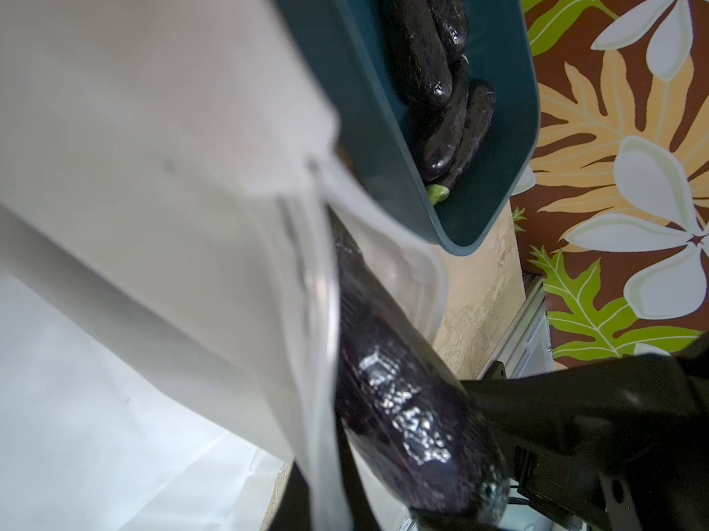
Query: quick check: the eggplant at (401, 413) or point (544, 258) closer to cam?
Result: eggplant at (401, 413)
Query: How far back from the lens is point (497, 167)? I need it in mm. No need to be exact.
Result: 334
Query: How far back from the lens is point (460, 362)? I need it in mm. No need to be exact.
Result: 412
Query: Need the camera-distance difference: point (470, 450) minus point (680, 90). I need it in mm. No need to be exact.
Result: -287
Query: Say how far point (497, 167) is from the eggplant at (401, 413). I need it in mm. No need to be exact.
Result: 316
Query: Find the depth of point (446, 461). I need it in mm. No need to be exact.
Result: 88
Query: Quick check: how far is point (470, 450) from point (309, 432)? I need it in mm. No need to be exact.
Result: 48
